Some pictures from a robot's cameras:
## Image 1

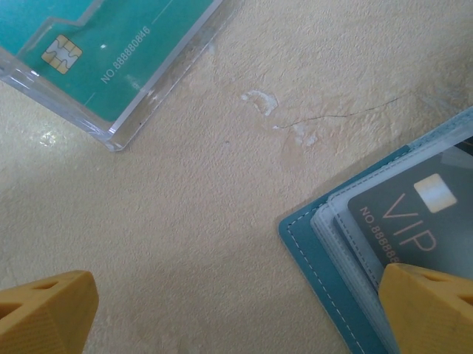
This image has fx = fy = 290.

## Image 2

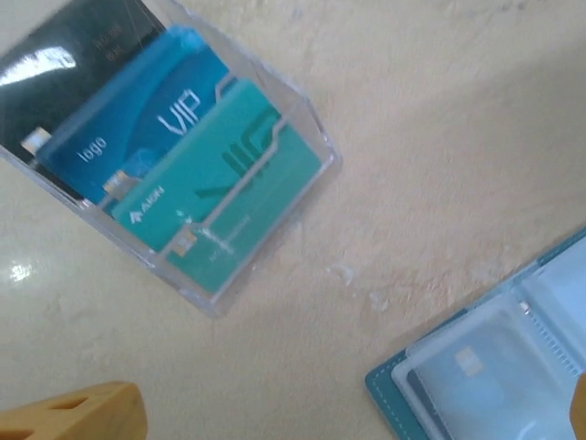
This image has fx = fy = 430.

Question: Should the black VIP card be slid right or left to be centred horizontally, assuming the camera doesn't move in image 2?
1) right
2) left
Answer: 1

